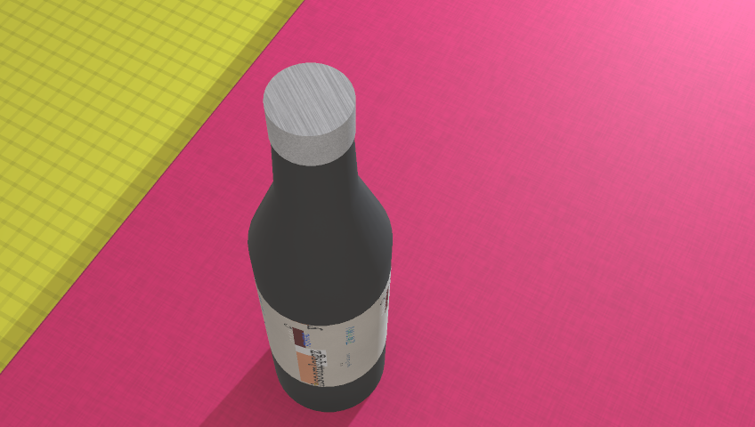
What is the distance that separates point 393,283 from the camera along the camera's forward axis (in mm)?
514

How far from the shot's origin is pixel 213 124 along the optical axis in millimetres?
568

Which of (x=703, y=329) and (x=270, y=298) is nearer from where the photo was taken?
(x=270, y=298)

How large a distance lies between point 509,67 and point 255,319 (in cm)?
24.1

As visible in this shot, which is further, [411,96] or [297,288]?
[411,96]

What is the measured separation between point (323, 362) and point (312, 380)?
0.026m

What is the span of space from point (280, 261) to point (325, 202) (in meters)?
0.041

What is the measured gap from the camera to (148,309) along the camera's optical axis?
503 mm

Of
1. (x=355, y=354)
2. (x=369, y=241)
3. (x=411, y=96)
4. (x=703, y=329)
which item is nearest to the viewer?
(x=369, y=241)

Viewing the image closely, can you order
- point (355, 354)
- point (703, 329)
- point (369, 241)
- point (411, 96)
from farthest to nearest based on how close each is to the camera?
point (411, 96)
point (703, 329)
point (355, 354)
point (369, 241)

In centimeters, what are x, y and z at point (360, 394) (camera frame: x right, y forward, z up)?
(-0.9, 46.6, -9.4)

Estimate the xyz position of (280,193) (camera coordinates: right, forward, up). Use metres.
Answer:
(-0.035, 0.323, 0.007)

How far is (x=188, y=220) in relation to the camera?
20.98 inches

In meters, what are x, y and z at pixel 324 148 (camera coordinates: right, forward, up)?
(-0.017, 0.291, 0.021)

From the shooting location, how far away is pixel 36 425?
469 mm

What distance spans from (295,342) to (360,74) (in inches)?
9.67

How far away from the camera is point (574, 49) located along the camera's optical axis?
0.605m

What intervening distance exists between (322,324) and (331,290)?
0.028 meters

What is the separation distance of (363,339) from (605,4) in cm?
34.3

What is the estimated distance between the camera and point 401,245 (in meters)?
0.526

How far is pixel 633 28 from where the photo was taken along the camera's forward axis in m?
0.616

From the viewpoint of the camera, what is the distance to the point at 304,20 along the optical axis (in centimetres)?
61.4
